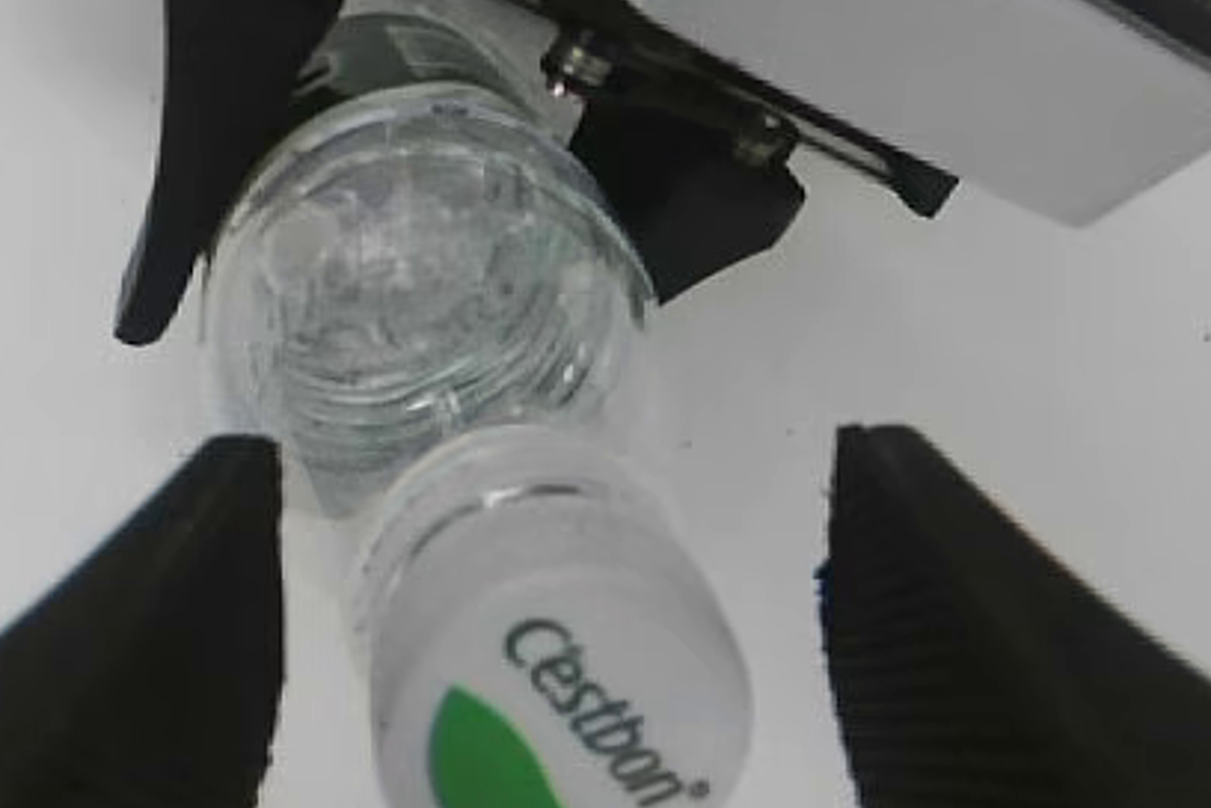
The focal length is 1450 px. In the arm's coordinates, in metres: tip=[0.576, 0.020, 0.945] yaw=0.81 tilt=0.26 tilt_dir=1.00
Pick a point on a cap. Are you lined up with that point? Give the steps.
Cap: pixel (547, 693)
Spot straight below the gripper: (550, 514)
Offset right in the image ≈ -0.002 m
Offset up in the image ≈ -0.014 m
Image right, in the arm's axes = (cos(yaw), sin(yaw)) = (cos(0.81), sin(0.81)) = (0.689, 0.724)
Image up, in the arm's axes = (-sin(yaw), cos(yaw)) = (-0.724, 0.689)
Move = offset right × image right + offset up × image up = -0.002 × (0.689, 0.724) + (-0.014) × (-0.724, 0.689) = (0.009, -0.011) m
Target = tip + move = (0.576, 0.020) + (0.009, -0.011) = (0.585, 0.009) m
Distance to move = √(0.009² + (-0.011)²) = 0.014 m
Lined up (within 0.02 m)? 0.014 < 0.02, so yes
